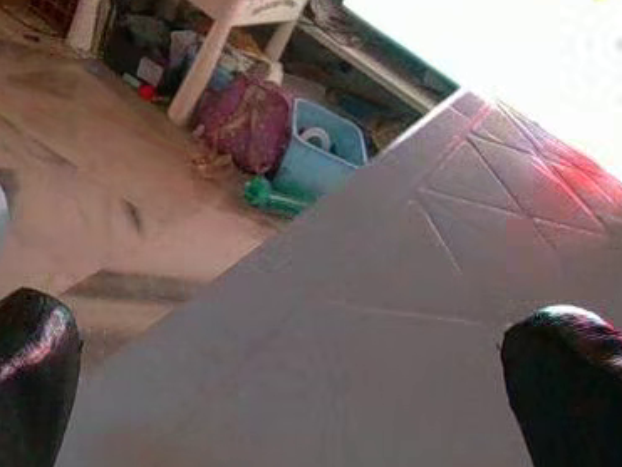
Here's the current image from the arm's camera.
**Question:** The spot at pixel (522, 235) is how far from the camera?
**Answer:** I'd say 0.471 m.

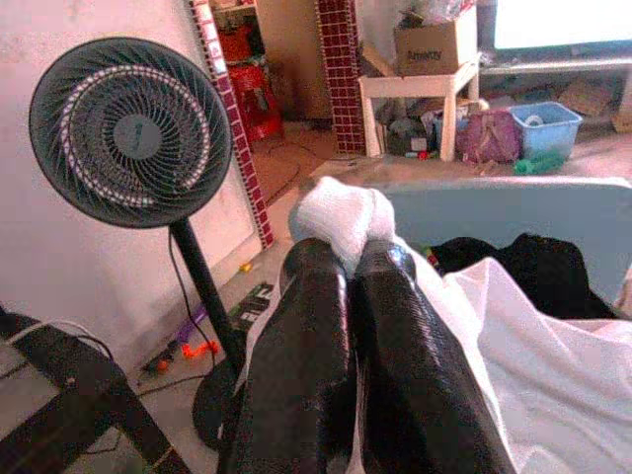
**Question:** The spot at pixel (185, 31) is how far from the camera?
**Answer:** I'd say 1.069 m.

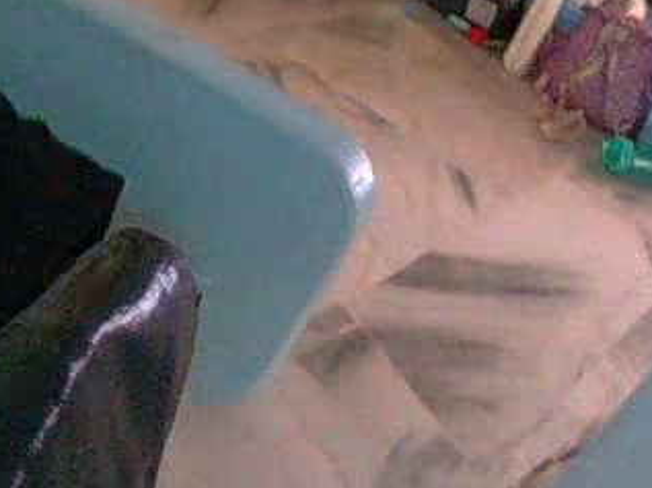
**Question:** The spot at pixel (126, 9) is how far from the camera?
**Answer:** I'd say 0.416 m.

